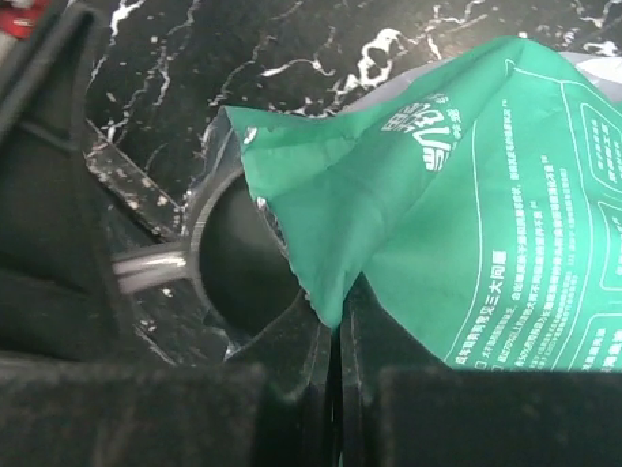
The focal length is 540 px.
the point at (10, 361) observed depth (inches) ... 6
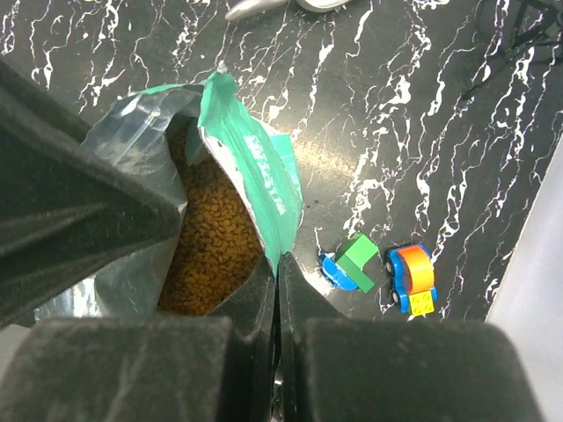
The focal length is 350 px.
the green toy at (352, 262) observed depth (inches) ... 19
